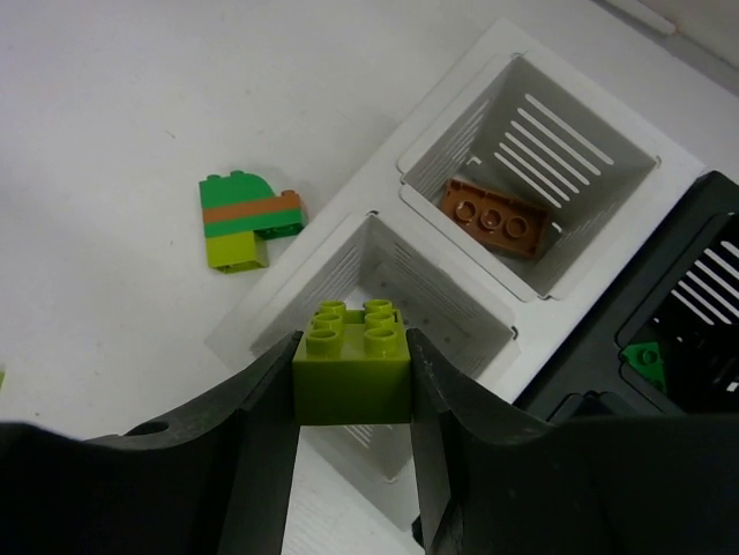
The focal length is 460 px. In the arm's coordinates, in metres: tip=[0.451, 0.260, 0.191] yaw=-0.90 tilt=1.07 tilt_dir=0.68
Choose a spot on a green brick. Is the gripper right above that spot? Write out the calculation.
Green brick: at (352, 357)
Where the gripper would land: (355, 339)
Error right in the picture: about 0.001 m
Error up in the picture: about -0.007 m
Picture right, in the arm's axes = (cos(yaw), sin(yaw)) = (cos(-0.90), sin(-0.90)) = (0.622, -0.783)
Picture up, in the arm's axes = (-sin(yaw), cos(yaw)) = (0.783, 0.622)
Move = error right * picture right + error up * picture up = 0.001 * (0.622, -0.783) + (-0.007) * (0.783, 0.622) = (-0.005, -0.005) m
Target = tip + move = (0.451, 0.260) + (-0.005, -0.005) = (0.446, 0.255) m
Length of the move = sqrt((-0.005)^2 + (-0.005)^2) = 0.007 m
Lined up (within 0.02 m)? 0.007 < 0.02, so yes
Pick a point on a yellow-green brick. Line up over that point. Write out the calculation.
Yellow-green brick: at (237, 251)
Where the gripper would land: (355, 339)
Error right in the picture: about -0.084 m
Error up in the picture: about 0.065 m
Picture right, in the arm's axes = (cos(yaw), sin(yaw)) = (cos(-0.90), sin(-0.90)) = (0.622, -0.783)
Picture up, in the arm's axes = (-sin(yaw), cos(yaw)) = (0.783, 0.622)
Move = error right * picture right + error up * picture up = -0.084 * (0.622, -0.783) + 0.065 * (0.783, 0.622) = (-0.001, 0.106) m
Target = tip + move = (0.451, 0.260) + (-0.001, 0.106) = (0.450, 0.366) m
Length of the move = sqrt((-0.001)^2 + 0.106^2) = 0.106 m
Already lined up (within 0.02 m)? 0.106 >= 0.02, so no
